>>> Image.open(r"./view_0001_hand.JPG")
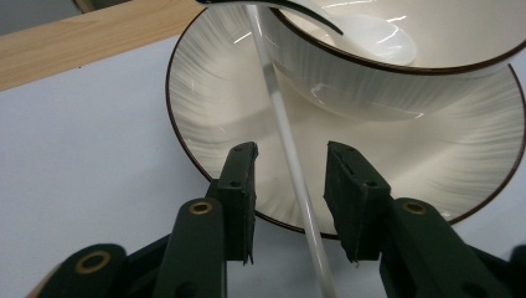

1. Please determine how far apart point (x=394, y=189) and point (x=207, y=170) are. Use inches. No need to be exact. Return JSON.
{"result_in": 4}
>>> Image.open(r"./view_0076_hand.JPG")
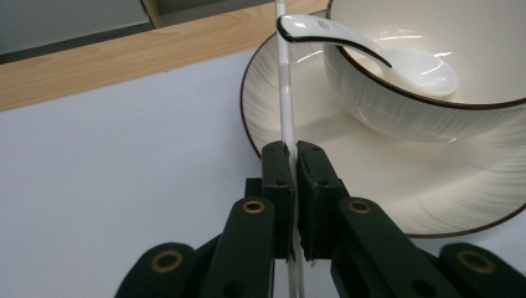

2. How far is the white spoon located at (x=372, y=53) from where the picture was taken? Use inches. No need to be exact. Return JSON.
{"result_in": 5}
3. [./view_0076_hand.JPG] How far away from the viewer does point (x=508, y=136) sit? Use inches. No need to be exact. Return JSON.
{"result_in": 6}
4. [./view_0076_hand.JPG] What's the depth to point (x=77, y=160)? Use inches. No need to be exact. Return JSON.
{"result_in": 8}
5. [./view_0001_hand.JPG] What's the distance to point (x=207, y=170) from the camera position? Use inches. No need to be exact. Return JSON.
{"result_in": 5}
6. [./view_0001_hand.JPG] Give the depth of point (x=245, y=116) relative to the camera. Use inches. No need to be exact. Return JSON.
{"result_in": 6}
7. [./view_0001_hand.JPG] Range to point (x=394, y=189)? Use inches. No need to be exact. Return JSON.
{"result_in": 5}
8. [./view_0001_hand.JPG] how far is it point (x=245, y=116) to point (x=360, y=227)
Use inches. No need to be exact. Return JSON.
{"result_in": 4}
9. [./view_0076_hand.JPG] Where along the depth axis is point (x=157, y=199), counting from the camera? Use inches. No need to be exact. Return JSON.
{"result_in": 7}
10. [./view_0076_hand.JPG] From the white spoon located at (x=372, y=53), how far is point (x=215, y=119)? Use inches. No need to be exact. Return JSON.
{"result_in": 5}
